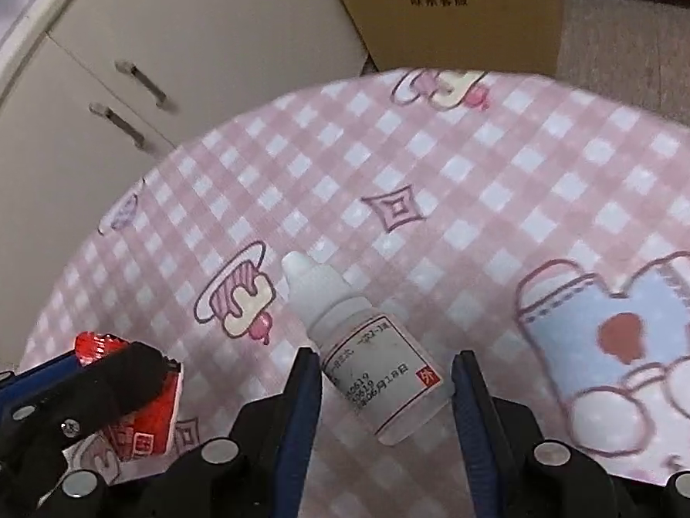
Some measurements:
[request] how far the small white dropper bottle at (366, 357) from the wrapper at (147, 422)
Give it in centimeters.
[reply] My estimate is 7.9 cm.
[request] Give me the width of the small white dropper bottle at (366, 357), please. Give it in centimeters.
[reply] Something like 2.1 cm.
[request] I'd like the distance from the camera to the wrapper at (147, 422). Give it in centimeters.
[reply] Approximately 13.0 cm.
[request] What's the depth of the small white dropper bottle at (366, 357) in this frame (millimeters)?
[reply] The camera is 112 mm from the small white dropper bottle at (366, 357).
